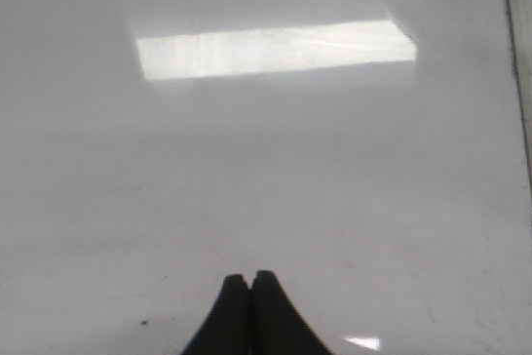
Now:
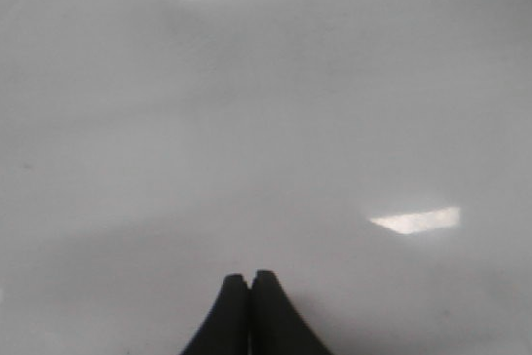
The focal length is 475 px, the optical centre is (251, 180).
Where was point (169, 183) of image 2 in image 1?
[86, 107]
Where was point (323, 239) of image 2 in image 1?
[236, 183]
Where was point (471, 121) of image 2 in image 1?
[389, 90]
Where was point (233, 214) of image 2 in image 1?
[148, 146]
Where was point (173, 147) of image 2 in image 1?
[100, 72]
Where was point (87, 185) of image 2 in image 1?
out of view
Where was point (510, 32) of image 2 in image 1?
[428, 19]
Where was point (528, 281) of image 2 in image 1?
[431, 247]
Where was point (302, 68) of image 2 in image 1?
[242, 20]
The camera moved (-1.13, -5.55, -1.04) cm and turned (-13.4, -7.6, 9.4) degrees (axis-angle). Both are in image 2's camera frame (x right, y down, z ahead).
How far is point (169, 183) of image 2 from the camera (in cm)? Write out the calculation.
Match in image 1: (86, 107)
Lens distortion: small
Without the rotation = (86, 107) rotated by (13.4, 7.6, -9.4) degrees = (127, 17)
Shift in y = 17 - 183 = -166 px
Pixels from centre = 17 - 180 = -163 px
Depth = (focal length · move down - pixels from centre · move ahead) / shift = (475 · (-5.55) - (-163) · (-1.04)) / (-166) = (-2636.25 - 169.52) / (-166) = -2805.77 / (-166) = 16.9 cm
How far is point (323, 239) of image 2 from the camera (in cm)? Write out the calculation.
Match in image 1: (236, 183)
Lens distortion: small
Without the rotation = (236, 183) rotated by (13.4, 7.6, -9.4) degrees = (291, 67)
Shift in y = 67 - 239 = -172 px
Pixels from centre = 67 - 180 = -113 px
Depth = (focal length · move down - pixels from centre · move ahead) / shift = (475 · (-5.55) - (-113) · (-1.04)) / (-172) = (-2636.25 - 117.52) / (-172) = -2753.77 / (-172) = 16.0 cm
